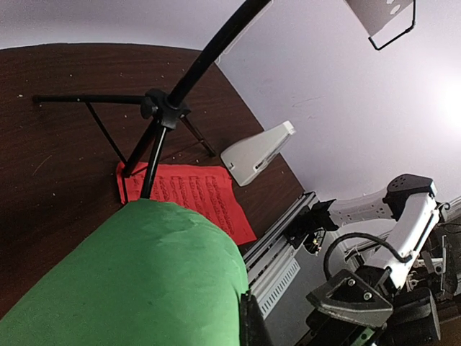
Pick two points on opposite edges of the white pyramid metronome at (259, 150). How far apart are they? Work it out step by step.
Physical span: about 20.2 cm
Endpoints: (230, 171), (294, 128)
Span in pixels = sqrt((294 - 230)^2 + (171 - 128)^2) = 77 px
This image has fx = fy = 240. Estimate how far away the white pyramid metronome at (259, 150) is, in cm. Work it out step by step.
Distance = focal length * physical span / span in pixels = 240 * 20.2 / 77 = 63.0 cm
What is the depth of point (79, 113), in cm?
42.4
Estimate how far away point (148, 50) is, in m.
0.671
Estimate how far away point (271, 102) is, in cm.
91.0
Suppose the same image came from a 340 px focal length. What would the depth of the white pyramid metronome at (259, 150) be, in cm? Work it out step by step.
Distance = focal length * physical span / span in pixels = 340 * 20.2 / 77 = 89.2 cm
